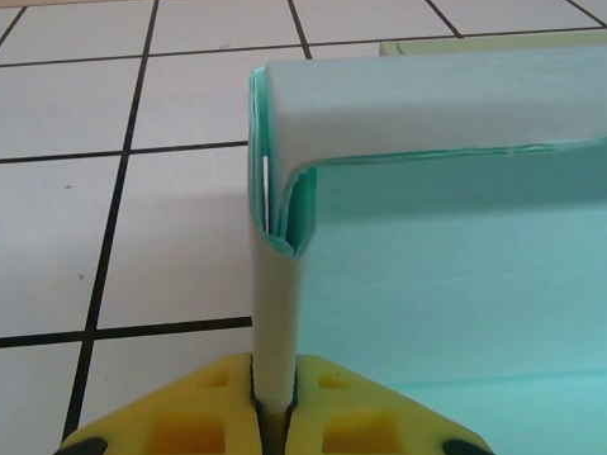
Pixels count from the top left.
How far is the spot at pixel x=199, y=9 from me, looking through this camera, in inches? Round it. 14
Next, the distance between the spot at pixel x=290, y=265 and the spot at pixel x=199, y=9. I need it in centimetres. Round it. 34
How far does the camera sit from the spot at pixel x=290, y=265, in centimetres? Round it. 6
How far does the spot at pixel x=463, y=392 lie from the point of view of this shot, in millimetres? 152
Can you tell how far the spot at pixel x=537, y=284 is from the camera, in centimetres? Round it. 12
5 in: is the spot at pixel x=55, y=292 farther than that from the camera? Yes.
